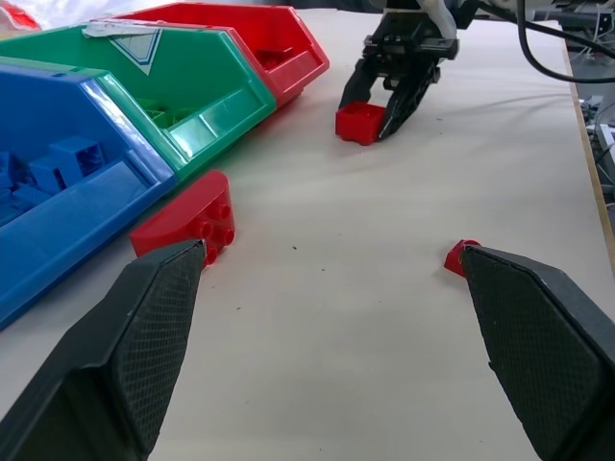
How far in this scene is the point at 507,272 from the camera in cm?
8.0

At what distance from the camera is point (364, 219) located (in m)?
0.225

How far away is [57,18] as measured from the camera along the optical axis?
54.1 cm

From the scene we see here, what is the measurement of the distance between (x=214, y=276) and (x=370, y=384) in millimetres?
94

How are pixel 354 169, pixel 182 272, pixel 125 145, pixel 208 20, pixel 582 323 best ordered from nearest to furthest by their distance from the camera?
pixel 582 323 → pixel 182 272 → pixel 125 145 → pixel 354 169 → pixel 208 20

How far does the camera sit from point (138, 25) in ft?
1.014

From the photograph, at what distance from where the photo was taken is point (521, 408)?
0.073 m

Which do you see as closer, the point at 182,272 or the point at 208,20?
the point at 182,272

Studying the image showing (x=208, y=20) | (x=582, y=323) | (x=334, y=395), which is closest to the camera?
(x=582, y=323)

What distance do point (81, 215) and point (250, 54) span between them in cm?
18.7

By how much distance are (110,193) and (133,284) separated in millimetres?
138

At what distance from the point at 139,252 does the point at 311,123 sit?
20.6cm

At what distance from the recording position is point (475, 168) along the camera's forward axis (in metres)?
0.267

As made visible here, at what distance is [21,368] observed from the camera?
154mm

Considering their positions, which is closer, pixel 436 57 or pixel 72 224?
pixel 72 224

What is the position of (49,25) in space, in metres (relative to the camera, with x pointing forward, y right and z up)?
(0.536, -0.368, 0.297)

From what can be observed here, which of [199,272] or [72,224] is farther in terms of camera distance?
[72,224]

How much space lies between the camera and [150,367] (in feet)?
0.219

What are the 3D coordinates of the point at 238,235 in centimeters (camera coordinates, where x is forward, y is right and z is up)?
(21.6, -3.8, -0.2)

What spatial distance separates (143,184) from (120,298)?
0.150m

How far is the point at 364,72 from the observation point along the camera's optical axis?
0.323 meters

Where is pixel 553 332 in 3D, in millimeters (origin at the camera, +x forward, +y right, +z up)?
(66, 43, -18)

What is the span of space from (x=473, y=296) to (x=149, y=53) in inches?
12.78
